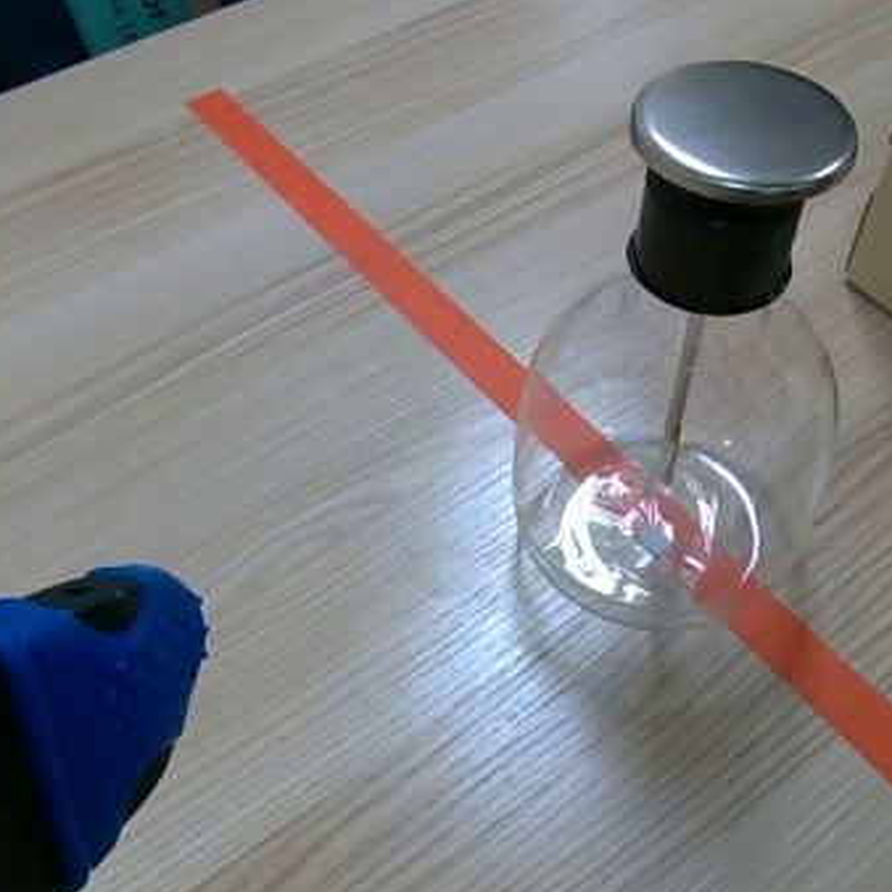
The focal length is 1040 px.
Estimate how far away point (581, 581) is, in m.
0.320
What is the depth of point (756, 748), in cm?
30.9
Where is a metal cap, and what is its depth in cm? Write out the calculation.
Pixel: (732, 130)
Edge pixels: (632, 133), (856, 133)
Size in the image = 856 - 632 = 224 px
Physical size ≈ 4.8 cm
Distance = focal length · physical size / size in the image = 1040 · 4.8 / 224 = 22.3 cm
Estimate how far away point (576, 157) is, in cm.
46.0
